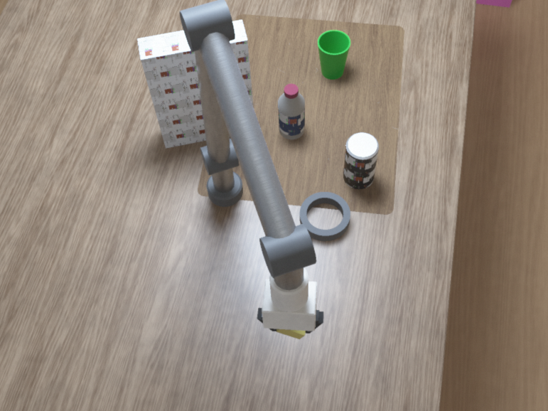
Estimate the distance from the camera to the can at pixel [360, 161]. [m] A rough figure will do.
roughly 1.4 m
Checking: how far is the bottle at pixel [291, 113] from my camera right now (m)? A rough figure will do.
roughly 1.5 m
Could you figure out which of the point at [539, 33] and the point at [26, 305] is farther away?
the point at [539, 33]
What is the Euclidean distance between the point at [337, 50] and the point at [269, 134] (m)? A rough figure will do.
roughly 0.3 m
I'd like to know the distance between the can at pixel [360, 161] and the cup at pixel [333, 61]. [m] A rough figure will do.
roughly 0.3 m
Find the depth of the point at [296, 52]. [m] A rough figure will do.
roughly 1.7 m
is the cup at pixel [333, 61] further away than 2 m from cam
no
